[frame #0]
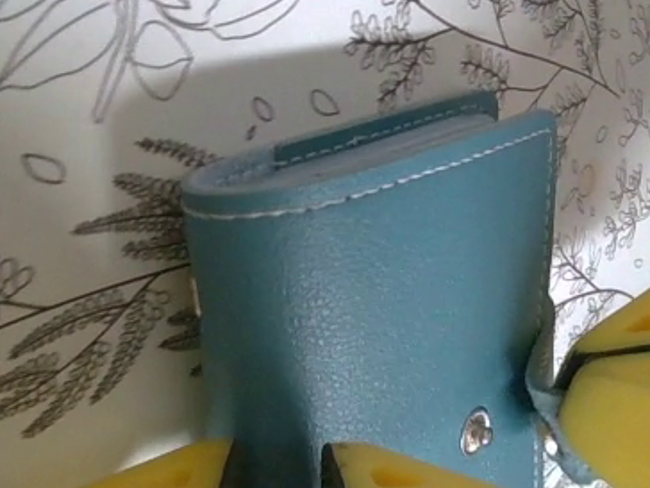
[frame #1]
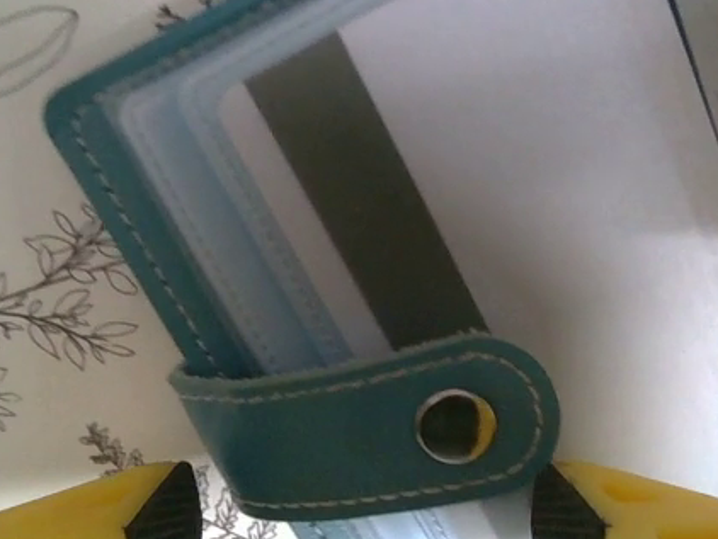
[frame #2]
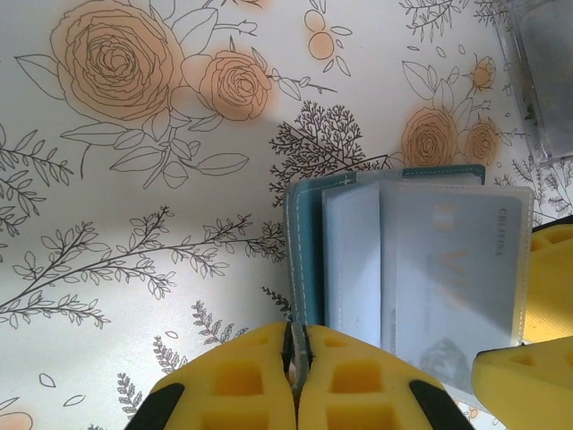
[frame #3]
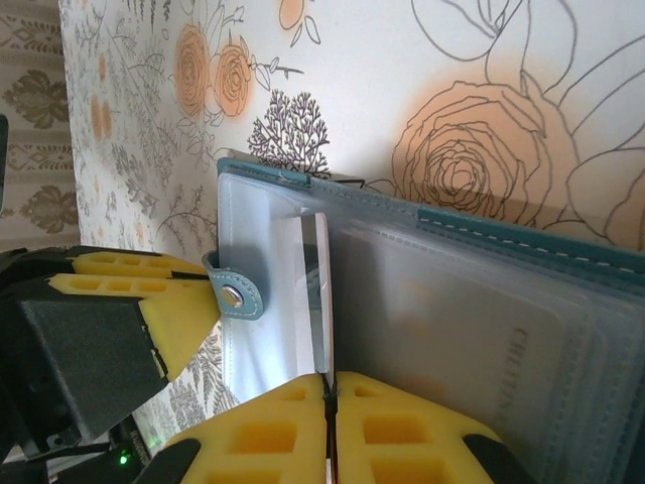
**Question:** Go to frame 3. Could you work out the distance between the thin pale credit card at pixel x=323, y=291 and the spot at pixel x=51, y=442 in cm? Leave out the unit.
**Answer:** 12.4

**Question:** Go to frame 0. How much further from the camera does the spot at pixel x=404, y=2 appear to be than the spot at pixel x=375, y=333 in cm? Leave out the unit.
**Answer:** 2.6

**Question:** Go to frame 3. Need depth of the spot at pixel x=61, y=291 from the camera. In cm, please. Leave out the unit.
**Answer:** 13.3

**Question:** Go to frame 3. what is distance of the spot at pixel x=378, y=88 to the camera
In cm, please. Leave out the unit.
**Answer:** 9.6

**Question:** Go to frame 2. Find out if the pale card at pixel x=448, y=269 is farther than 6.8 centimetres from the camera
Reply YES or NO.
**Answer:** YES

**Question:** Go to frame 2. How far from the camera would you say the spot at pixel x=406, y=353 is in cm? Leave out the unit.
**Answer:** 14.1

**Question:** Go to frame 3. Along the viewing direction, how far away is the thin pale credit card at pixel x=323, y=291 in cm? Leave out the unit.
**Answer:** 9.7

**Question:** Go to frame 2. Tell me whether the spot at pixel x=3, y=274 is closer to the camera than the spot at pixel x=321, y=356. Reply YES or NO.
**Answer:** NO

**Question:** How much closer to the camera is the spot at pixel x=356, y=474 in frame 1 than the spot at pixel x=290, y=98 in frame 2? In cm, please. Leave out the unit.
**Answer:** 6.0

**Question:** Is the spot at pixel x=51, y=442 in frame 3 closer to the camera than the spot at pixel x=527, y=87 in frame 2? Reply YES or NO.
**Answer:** YES

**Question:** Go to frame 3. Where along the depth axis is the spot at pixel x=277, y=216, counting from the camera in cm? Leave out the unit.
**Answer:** 12.4

